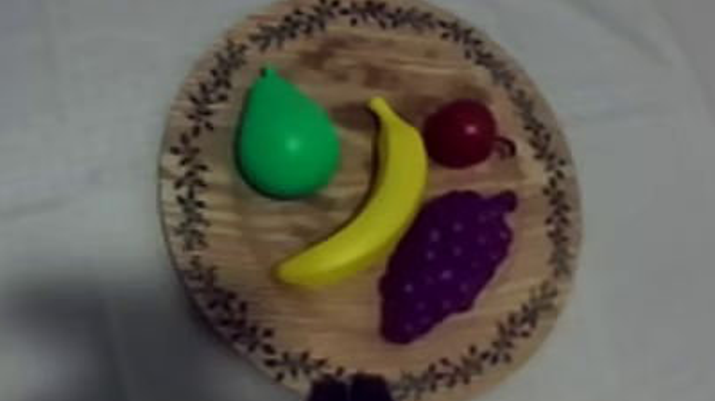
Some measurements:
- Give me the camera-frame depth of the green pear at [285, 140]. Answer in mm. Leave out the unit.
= 413
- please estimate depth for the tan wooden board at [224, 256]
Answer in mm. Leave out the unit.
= 424
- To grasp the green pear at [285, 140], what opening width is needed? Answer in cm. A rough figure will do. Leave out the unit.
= 7
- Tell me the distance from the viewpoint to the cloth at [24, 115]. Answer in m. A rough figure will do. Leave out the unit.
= 0.40
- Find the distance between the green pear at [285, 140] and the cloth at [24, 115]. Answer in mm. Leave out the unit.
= 174
